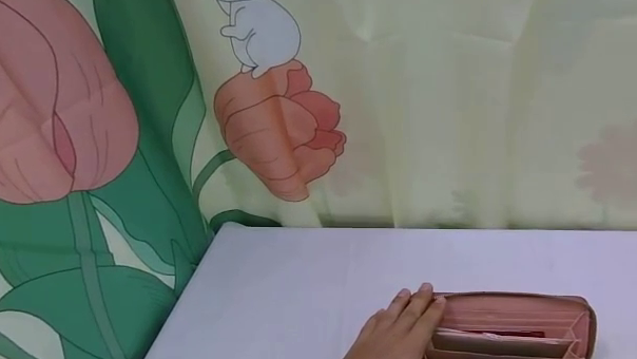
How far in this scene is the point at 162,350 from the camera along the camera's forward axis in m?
0.656

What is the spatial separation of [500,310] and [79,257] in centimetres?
49.9

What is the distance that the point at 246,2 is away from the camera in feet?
2.048

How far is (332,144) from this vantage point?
0.753 m

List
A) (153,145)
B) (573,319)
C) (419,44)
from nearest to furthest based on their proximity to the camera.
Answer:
(573,319) < (419,44) < (153,145)

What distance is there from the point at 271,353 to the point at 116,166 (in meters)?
0.331

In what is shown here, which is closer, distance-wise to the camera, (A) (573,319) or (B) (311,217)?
(A) (573,319)

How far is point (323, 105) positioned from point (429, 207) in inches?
9.41

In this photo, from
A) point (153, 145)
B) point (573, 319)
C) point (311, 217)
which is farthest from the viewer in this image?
point (311, 217)

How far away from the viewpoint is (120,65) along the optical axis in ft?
2.182

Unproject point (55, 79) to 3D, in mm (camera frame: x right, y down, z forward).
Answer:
(-294, -122, 595)

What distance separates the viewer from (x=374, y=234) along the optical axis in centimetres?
78.8

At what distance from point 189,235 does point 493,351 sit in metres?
0.486

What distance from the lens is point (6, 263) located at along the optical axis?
53.1cm

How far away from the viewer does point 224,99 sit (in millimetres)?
673

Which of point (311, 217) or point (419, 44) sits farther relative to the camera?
point (311, 217)

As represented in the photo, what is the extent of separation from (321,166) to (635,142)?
0.443 metres

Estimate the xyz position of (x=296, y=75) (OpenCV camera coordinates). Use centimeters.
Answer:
(-2.8, -15.4, 68.7)

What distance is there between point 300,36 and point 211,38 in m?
0.109

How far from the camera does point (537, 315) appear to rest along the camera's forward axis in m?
0.510

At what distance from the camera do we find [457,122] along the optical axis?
65.7 cm

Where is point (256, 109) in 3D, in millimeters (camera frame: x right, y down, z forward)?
(-82, -104, 687)

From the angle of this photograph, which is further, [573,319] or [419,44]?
[419,44]
